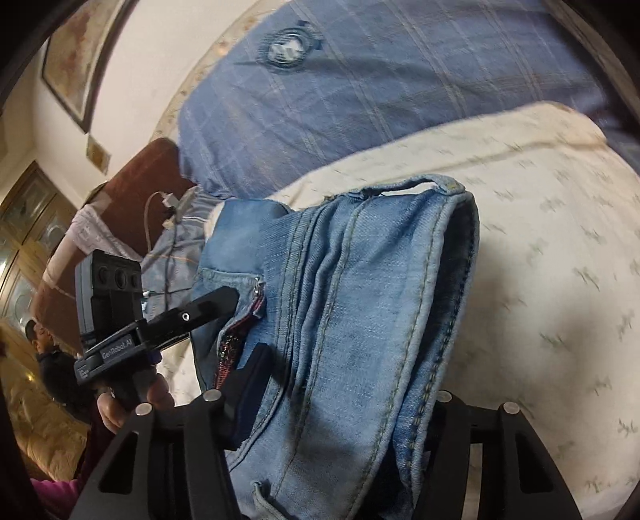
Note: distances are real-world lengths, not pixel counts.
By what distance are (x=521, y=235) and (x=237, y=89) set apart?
632mm

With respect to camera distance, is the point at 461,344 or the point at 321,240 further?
the point at 461,344

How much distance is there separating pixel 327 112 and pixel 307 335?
0.464 metres

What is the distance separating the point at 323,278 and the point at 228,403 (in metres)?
0.061

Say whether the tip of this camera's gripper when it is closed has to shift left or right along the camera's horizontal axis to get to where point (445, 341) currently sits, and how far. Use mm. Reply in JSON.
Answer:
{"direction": "right", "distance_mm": 39}

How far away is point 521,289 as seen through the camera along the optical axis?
5.44 inches

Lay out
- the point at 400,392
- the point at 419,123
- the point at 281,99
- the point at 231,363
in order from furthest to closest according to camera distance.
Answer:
1. the point at 281,99
2. the point at 419,123
3. the point at 231,363
4. the point at 400,392

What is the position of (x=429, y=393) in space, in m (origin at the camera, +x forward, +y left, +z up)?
(0.067, -0.033, -0.035)

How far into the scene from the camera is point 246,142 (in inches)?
20.25

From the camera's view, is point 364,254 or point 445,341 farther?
point 364,254

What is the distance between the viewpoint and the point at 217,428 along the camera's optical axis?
0.202ft

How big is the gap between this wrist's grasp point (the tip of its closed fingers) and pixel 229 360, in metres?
0.059

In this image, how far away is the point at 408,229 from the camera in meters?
0.083

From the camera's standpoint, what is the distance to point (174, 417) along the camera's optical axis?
6.2 centimetres

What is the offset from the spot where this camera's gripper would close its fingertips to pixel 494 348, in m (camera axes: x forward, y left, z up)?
(0.004, -0.114, -0.008)

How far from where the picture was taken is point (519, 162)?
0.186m

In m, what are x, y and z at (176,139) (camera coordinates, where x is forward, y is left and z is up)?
(0.881, 0.716, 0.691)

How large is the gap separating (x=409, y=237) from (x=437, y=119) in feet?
1.274

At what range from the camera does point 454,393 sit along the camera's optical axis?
134 millimetres

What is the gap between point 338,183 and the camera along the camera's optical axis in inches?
16.16

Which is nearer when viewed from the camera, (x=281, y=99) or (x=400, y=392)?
(x=400, y=392)

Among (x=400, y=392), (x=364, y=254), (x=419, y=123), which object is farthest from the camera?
(x=419, y=123)

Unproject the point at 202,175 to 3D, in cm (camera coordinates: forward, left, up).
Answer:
(63.2, 37.1, 32.5)

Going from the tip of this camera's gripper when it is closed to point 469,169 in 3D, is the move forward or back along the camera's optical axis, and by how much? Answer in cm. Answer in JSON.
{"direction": "forward", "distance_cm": 10.9}

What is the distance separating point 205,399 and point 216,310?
0.267ft

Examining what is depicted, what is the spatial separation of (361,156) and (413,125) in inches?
4.67

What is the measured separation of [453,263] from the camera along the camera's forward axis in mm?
81
